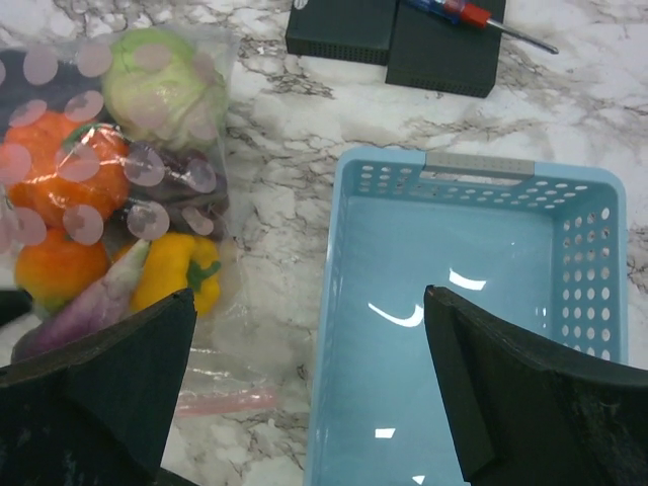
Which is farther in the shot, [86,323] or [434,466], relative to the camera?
[434,466]

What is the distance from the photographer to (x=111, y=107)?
0.869 feet

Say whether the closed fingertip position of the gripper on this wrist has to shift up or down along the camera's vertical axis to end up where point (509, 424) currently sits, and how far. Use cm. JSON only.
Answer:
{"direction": "down", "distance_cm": 1.8}

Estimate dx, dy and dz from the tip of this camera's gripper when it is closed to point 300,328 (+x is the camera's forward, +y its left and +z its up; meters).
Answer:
(0.210, 0.018, -0.055)

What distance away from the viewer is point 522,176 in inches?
11.53

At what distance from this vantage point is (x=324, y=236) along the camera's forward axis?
371 mm

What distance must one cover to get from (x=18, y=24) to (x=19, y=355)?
1.160 feet

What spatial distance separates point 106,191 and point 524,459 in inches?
10.56

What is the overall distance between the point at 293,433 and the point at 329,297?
0.143m

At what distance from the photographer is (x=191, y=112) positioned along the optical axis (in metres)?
0.285

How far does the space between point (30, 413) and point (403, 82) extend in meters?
0.389

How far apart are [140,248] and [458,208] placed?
0.879 feet

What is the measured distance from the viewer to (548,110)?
381 mm

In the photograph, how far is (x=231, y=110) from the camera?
393 millimetres

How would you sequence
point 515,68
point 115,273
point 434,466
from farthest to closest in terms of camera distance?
point 515,68 → point 434,466 → point 115,273

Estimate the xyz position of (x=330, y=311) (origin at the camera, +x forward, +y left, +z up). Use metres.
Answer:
(0.298, -0.003, -0.049)

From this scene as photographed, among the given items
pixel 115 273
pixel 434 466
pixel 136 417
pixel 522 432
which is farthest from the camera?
pixel 434 466

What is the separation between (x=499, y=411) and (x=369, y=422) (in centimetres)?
28.0

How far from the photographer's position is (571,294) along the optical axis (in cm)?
32.4

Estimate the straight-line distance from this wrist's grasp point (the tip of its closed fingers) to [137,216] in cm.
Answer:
16.7

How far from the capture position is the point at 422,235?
0.364 m

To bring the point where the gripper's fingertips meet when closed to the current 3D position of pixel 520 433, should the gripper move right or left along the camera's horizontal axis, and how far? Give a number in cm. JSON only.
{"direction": "right", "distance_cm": 4.4}

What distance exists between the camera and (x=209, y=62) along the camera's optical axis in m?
0.299

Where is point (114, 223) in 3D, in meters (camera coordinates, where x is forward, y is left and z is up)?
(0.267, 0.144, 0.015)

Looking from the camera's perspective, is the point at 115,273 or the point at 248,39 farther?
the point at 248,39

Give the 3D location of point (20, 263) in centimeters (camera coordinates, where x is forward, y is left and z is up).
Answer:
(27.8, 21.8, -1.3)

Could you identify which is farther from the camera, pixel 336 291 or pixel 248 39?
pixel 248 39
